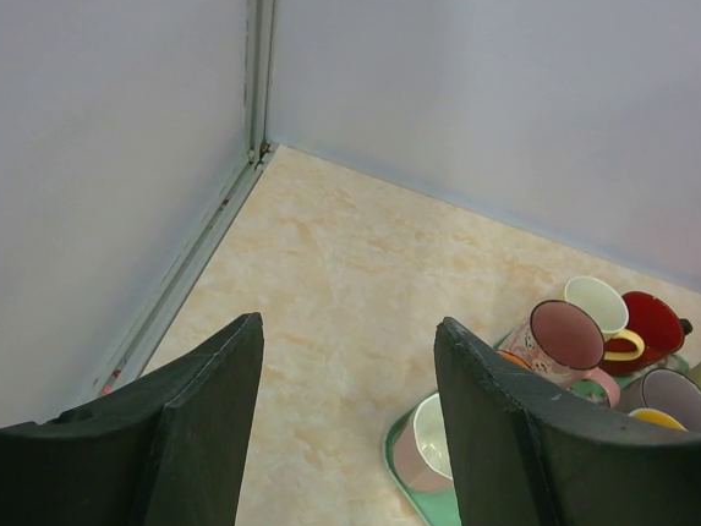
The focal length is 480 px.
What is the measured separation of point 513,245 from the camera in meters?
0.76

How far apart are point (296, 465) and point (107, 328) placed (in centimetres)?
26.9

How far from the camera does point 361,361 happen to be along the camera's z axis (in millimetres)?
590

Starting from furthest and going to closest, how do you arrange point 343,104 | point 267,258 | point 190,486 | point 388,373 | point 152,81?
point 343,104 > point 267,258 > point 388,373 > point 152,81 > point 190,486

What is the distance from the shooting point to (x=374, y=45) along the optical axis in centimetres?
63.9

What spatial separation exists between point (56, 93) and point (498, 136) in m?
0.55

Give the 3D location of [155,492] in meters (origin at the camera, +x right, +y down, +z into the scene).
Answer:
(-0.029, 0.034, 0.070)

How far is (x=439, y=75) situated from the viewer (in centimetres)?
64.6

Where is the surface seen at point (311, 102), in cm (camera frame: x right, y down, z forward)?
(-6.0, -24.6, 73.1)

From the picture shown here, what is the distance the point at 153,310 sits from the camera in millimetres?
618

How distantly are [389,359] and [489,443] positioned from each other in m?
0.52

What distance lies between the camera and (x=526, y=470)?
0.228 feet

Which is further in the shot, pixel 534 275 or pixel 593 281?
pixel 534 275

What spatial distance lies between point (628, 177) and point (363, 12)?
43.3cm

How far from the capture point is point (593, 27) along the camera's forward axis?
0.55m

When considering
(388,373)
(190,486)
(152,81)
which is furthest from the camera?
(388,373)

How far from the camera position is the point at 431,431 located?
476mm

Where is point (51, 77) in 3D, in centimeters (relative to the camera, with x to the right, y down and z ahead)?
(-21.7, -13.5, 34.2)

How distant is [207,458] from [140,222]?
50.8 centimetres

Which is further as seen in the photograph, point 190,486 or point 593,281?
point 593,281

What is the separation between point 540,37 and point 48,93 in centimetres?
52.7

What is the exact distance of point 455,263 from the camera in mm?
714

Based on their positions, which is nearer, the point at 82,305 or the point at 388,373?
the point at 82,305
